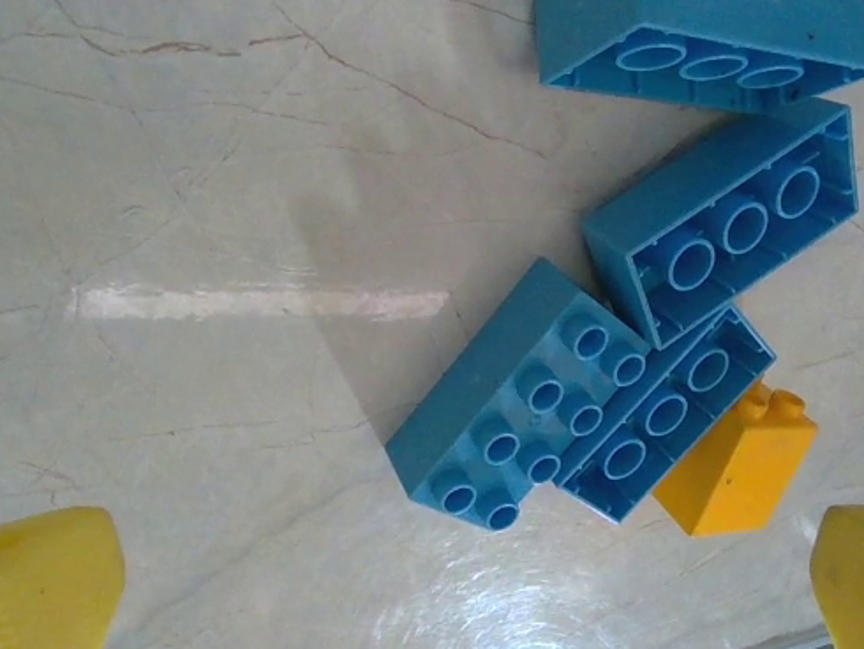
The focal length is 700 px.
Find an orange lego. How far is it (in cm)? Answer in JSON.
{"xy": [734, 461], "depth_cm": 18.7}
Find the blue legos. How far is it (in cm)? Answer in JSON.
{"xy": [524, 420], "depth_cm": 16.5}
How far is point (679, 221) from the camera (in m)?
0.15
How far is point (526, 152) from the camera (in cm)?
15.5
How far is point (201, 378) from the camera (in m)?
0.15
